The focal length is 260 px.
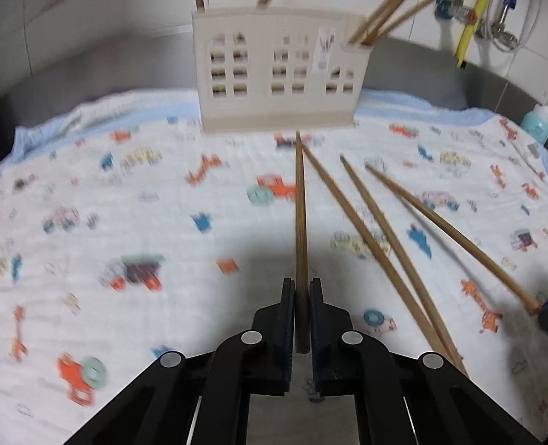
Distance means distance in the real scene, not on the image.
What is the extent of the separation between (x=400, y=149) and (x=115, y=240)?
1.013 feet

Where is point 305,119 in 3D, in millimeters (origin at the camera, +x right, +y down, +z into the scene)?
(34, -118, 282)

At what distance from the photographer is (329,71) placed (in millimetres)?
240

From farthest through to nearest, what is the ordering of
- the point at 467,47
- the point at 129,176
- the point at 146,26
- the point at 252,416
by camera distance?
1. the point at 467,47
2. the point at 146,26
3. the point at 129,176
4. the point at 252,416

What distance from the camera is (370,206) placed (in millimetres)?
210

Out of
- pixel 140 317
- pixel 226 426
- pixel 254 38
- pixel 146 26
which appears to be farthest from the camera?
pixel 146 26

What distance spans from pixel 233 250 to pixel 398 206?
0.478 feet

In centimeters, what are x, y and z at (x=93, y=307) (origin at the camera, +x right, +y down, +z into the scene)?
(-12.9, 5.9, 14.6)

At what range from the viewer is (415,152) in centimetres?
27.7

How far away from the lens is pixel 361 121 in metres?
0.316

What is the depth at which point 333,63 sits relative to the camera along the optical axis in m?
0.234

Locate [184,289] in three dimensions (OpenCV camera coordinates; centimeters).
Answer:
(-6.0, 4.3, 16.2)

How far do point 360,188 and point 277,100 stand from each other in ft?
0.423

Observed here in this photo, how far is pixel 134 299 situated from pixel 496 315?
0.271 metres

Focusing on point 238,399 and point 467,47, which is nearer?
point 238,399

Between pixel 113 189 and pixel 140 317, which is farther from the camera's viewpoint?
pixel 113 189

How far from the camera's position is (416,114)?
0.354 meters

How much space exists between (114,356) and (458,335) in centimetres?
22.9

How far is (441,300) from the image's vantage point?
15.5 cm

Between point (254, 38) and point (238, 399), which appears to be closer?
point (238, 399)

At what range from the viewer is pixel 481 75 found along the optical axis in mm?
349

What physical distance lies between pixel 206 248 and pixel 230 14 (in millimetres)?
202

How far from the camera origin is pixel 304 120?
0.283m
